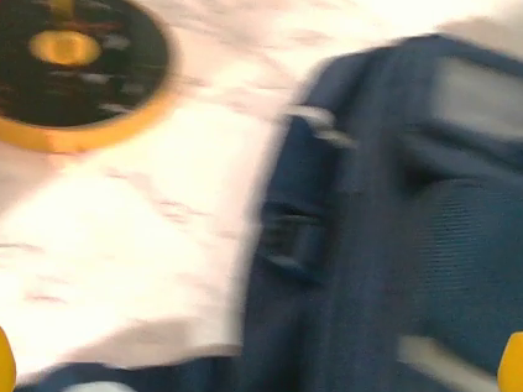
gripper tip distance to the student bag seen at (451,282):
0.14 m
